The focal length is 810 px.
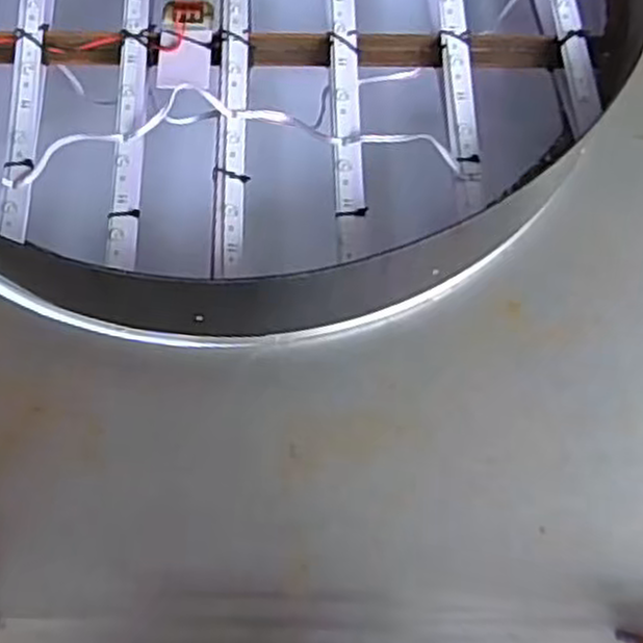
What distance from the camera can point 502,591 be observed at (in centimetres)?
73.9

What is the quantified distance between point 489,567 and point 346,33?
1.719 feet

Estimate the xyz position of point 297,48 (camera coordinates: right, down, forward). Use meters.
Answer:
(-0.025, -0.286, 0.816)

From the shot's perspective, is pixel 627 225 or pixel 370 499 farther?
pixel 627 225

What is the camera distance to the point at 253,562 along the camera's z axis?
73.4cm

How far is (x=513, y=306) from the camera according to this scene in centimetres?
82.0

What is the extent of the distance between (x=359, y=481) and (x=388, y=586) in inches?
3.49

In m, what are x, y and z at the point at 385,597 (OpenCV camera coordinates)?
(0.053, 0.233, 0.732)

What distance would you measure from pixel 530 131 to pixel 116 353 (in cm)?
51.2

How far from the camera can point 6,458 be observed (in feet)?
2.46

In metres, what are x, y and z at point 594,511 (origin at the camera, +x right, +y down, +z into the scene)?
(0.241, 0.165, 0.763)

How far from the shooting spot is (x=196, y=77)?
2.547ft

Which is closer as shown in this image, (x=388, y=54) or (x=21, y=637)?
(x=21, y=637)

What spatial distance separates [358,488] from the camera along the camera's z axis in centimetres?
75.3

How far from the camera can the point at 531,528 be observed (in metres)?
0.76

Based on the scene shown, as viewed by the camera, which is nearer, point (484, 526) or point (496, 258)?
point (484, 526)

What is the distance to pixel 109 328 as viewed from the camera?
77.8 centimetres

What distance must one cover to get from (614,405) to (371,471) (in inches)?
9.42

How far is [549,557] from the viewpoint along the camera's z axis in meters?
0.75

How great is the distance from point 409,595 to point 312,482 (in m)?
0.12

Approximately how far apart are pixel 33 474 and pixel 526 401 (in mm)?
463
